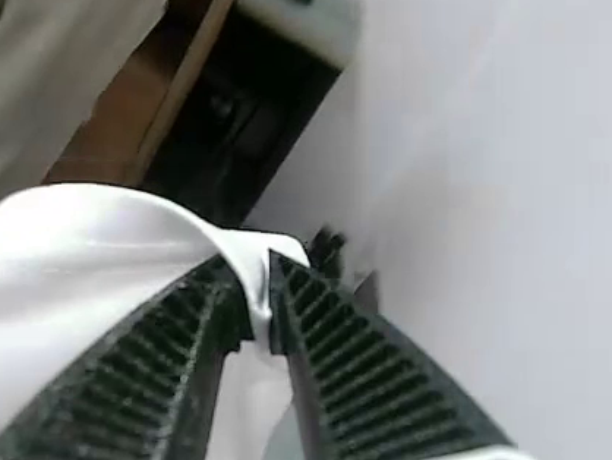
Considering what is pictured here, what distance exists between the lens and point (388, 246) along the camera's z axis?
3.916 ft

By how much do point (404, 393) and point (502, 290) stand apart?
0.78 meters

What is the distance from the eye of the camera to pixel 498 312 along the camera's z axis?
82.9cm

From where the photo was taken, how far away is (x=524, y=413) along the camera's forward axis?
72.3cm

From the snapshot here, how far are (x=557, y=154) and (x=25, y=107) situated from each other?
63.6 cm

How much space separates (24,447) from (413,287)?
3.273 feet

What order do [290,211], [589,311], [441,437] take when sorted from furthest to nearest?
[290,211]
[589,311]
[441,437]

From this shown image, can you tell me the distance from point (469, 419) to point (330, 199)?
1.30m

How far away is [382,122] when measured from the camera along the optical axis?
1.31 m

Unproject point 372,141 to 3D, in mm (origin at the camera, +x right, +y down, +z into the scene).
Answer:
(134, -178, 1325)

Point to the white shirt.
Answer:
[30, 273]

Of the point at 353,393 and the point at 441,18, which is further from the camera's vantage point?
the point at 441,18

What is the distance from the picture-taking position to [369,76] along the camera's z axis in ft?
4.43

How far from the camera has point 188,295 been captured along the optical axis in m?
0.12

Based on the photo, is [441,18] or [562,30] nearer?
[562,30]

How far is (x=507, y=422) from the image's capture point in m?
0.74

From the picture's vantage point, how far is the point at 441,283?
3.221ft

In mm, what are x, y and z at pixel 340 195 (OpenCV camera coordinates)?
(72, -72, 1379)
